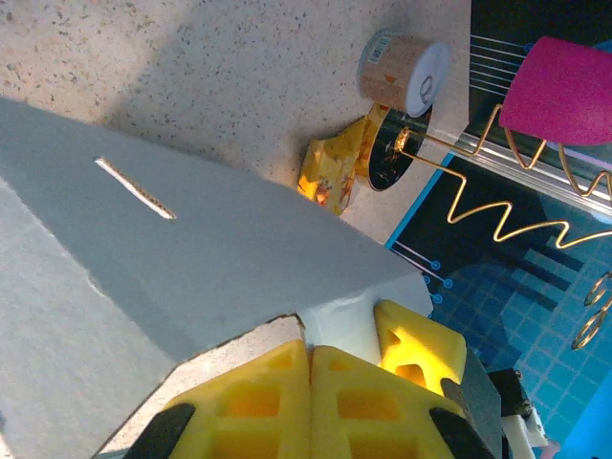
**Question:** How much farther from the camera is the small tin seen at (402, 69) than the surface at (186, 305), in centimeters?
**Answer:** 26.9

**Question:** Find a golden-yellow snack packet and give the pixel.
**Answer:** (333, 172)

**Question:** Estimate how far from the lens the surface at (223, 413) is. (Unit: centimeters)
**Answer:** 6.3

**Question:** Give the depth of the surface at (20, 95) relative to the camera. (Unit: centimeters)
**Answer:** 18.8

